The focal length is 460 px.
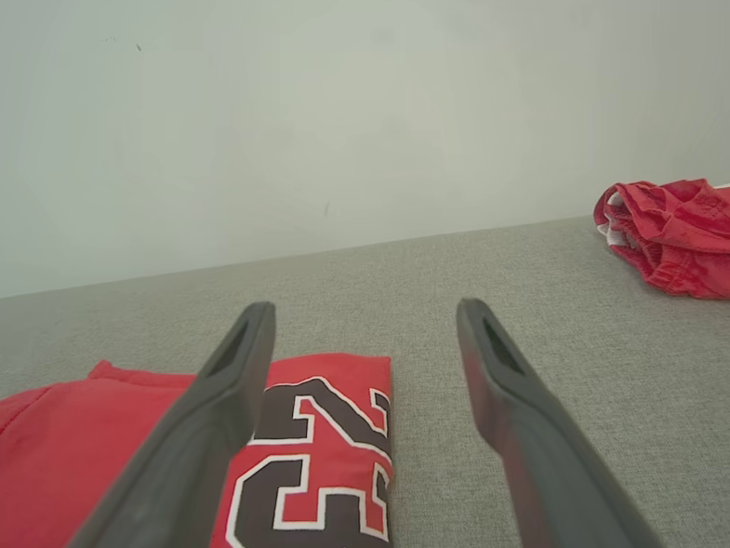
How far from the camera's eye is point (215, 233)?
685 millimetres

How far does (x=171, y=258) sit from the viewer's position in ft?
2.326

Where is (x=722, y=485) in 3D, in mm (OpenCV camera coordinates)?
(154, 91, 183)

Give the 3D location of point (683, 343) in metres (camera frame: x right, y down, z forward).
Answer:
(0.189, 0.041, 0.260)

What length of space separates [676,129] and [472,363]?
0.628m

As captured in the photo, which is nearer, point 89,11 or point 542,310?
point 542,310

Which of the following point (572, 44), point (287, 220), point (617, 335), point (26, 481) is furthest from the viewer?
point (287, 220)

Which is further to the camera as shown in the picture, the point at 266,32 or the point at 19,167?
the point at 19,167

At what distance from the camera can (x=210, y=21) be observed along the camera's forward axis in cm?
57.2

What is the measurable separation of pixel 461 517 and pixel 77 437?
18.5 cm

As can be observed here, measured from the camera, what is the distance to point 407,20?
55.1cm

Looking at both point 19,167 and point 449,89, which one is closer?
point 449,89

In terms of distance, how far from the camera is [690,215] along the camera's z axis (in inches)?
11.65

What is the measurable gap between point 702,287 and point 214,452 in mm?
329

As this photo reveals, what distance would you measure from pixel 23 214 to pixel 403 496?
2.471 feet

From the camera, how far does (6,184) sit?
27.06 inches

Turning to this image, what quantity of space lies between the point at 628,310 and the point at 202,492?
304mm

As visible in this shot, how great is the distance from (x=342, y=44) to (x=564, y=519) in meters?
0.599

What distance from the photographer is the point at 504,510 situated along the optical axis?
19.2cm

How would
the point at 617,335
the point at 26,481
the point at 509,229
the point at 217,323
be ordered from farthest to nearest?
the point at 509,229 → the point at 217,323 → the point at 617,335 → the point at 26,481

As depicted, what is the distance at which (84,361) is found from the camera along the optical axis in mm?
358

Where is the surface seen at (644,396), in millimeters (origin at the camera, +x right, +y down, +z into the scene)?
(148, 65, 231)

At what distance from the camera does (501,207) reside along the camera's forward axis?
62.7 cm
